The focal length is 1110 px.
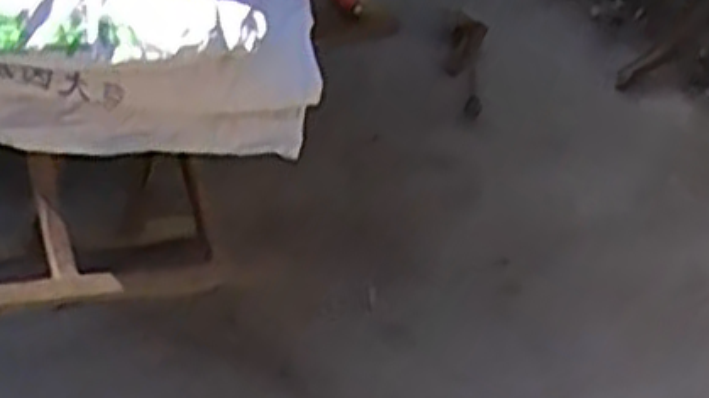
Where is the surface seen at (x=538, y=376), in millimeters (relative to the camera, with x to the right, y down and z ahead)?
(198, 190, 1200)

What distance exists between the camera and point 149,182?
4.098 ft

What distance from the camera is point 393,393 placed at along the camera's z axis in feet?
3.878

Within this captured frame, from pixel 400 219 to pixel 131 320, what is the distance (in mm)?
422

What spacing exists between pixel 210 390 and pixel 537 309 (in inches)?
15.18

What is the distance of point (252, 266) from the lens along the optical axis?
129.0 centimetres

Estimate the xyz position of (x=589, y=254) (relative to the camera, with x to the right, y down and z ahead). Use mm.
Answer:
(288, 68, 1367)

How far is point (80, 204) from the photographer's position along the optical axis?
1205mm

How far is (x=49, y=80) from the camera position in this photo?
0.939m

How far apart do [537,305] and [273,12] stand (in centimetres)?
47.9

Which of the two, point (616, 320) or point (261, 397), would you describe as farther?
point (616, 320)

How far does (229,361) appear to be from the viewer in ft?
3.884

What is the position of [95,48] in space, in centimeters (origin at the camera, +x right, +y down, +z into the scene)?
(-21.6, -12.5, 92.1)

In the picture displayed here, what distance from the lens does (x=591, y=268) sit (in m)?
1.353

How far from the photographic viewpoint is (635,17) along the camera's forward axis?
168.9cm

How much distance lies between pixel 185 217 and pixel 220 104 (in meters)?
0.275

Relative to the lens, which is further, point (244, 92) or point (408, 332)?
point (408, 332)

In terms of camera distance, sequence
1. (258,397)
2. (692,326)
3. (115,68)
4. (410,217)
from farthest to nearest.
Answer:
(410,217) > (692,326) > (258,397) > (115,68)

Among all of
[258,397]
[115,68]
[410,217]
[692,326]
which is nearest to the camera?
[115,68]

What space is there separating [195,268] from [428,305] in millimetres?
327

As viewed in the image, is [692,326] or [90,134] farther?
[692,326]

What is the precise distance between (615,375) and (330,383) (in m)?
0.308

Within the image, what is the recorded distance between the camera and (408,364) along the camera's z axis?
3.952 ft
